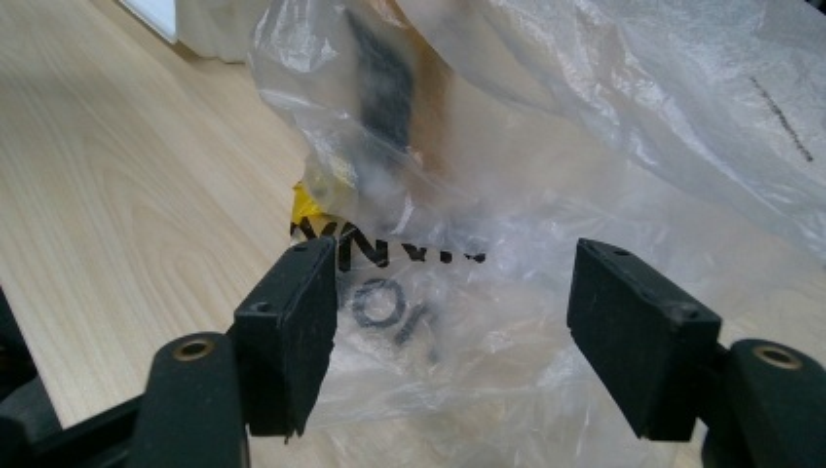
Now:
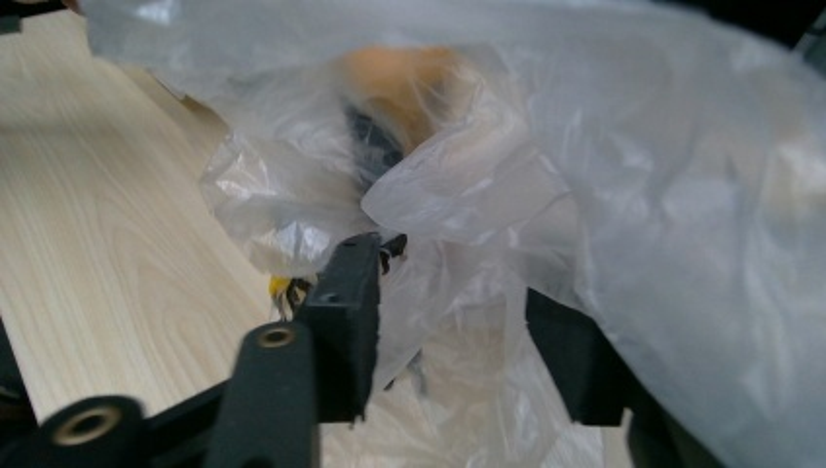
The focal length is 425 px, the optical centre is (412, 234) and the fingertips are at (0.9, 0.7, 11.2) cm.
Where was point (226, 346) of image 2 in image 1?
[227, 284]
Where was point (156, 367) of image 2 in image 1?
[154, 304]
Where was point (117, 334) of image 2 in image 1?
[112, 271]
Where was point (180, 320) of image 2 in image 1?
[177, 259]
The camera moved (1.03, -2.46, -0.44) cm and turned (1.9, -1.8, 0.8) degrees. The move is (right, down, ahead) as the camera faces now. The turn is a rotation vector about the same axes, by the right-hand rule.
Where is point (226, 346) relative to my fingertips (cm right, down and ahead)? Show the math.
In image 1: (227, 284)
Lens distortion: small
Without the rotation = (227, 284) rotated by (-1.9, 1.8, -0.8) degrees = (243, 300)
Disparity in y = 300 - 346 = -46 px
Pixels from centre = 300 - 234 = 66 px
Depth = (focal length * move down - pixels from centre * move ahead) / disparity = (425 * (-2.46) - 66 * (-0.44)) / (-46) = (-1045.5 - (-29.04)) / (-46) = -1016.46 / (-46) = 22.1 cm
Right of the camera = (x - centre x) * depth / focal length = (226 - 412) * 22.1 / 425 = -9.7 cm
Down from the camera = (y - centre y) * depth / focal length = (346 - 234) * 22.1 / 425 = 5.8 cm
From the fingertips = (right, down, depth) - fingertips = (-9.7, 5.8, 22.1) - (0.9, 0.7, 11.2) = (-10.6, 5.1, 10.9) cm
If I closed now, would that point be between the fingertips? no
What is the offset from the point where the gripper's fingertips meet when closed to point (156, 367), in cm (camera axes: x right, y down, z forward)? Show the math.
In image 1: (154, 304)
Lens distortion: small
Without the rotation = (154, 304) rotated by (-1.9, 1.8, -0.8) degrees = (172, 321)
Disparity in y = 321 - 367 = -46 px
Pixels from centre = 321 - 234 = 87 px
Depth = (focal length * move down - pixels from centre * move ahead) / disparity = (425 * (-2.46) - 87 * (-0.44)) / (-46) = (-1045.5 - (-38.28)) / (-46) = -1007.22 / (-46) = 21.9 cm
Right of the camera ~ -13.3 cm
Down from the camera ~ 7.0 cm
From the fingertips = (right, down, depth) - fingertips = (-13.3, 7.0, 21.9) - (0.9, 0.7, 11.2) = (-14.2, 6.3, 10.7) cm
If I closed now, would that point be between the fingertips? no
